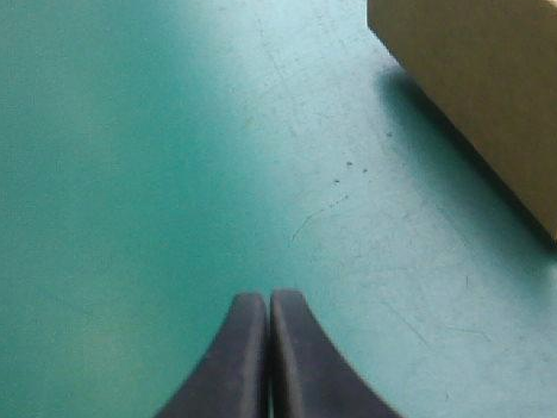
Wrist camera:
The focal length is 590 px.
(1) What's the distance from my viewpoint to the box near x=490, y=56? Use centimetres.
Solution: 25.3 cm
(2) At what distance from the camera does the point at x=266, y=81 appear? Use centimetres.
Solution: 38.3 cm
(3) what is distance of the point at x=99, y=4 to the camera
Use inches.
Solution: 19.2 in
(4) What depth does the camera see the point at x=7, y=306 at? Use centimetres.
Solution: 32.5 cm
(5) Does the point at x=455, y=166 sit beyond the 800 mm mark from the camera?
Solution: No
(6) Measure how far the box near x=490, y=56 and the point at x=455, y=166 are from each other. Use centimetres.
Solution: 7.1 cm
